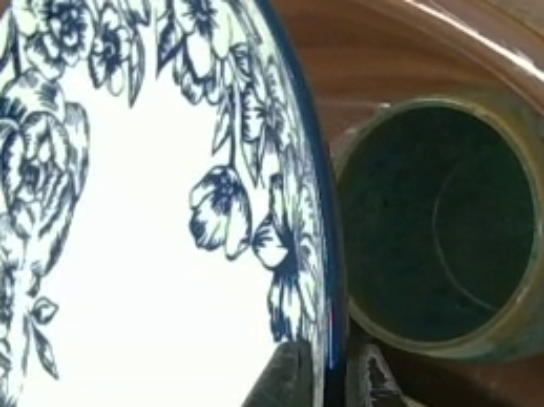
The surface at (290, 351) lies at roughly 5.3 in from the camera.
In the comparison between the surface at (482, 382) and the surface at (446, 17), the closer to the camera is the surface at (446, 17).
The distance from the camera to the surface at (475, 198) is 14.0 in.
The distance of the surface at (482, 382) from the surface at (133, 22) is about 9.5 in.
The scene depth at the surface at (124, 30) is 8.1 in.
The vector from the surface at (290, 351) to the surface at (124, 30) has a length of 4.1 in.
